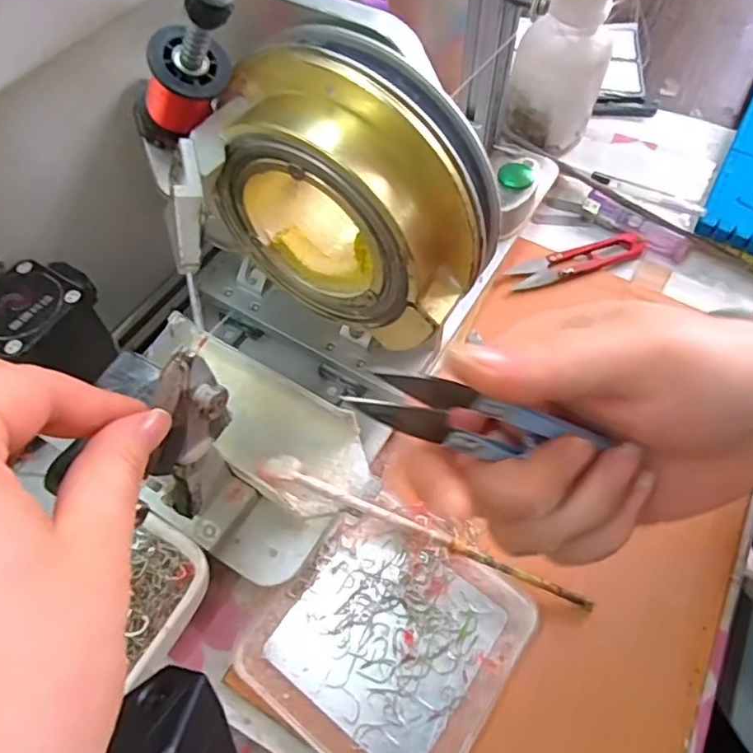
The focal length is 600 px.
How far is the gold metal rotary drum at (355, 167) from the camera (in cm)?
22.8
